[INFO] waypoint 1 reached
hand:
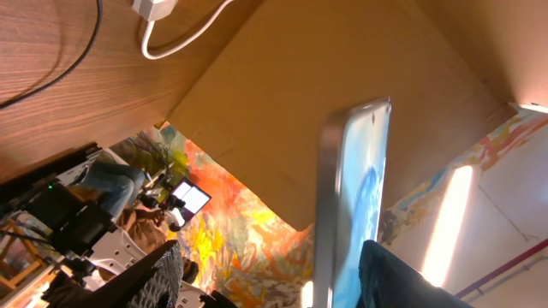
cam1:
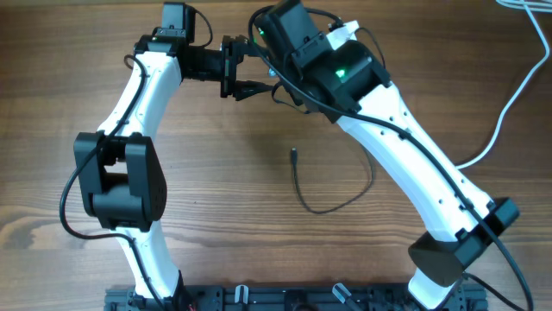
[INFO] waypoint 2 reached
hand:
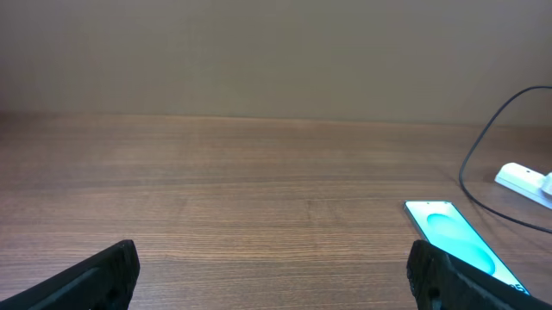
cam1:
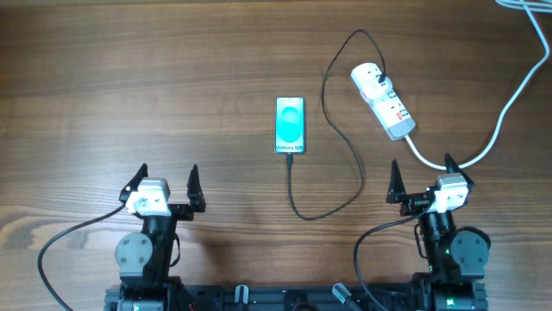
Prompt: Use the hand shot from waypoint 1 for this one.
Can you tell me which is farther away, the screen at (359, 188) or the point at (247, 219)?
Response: The point at (247, 219).

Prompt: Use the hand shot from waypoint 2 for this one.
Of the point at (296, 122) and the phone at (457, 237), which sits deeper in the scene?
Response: The point at (296, 122).

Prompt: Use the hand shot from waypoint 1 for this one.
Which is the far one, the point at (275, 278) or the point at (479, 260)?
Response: The point at (275, 278).

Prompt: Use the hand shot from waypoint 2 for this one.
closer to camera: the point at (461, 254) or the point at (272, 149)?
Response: The point at (461, 254).

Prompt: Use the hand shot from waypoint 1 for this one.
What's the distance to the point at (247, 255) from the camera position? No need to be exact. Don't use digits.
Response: Two hundred eighty-nine centimetres.

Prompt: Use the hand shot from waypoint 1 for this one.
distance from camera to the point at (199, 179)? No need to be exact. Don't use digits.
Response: Two hundred sixty centimetres.

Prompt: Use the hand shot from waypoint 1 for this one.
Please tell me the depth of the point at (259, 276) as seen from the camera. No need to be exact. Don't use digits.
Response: Two hundred ninety-seven centimetres.

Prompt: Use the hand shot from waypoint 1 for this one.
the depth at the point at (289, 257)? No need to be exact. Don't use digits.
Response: Two hundred ninety-one centimetres.

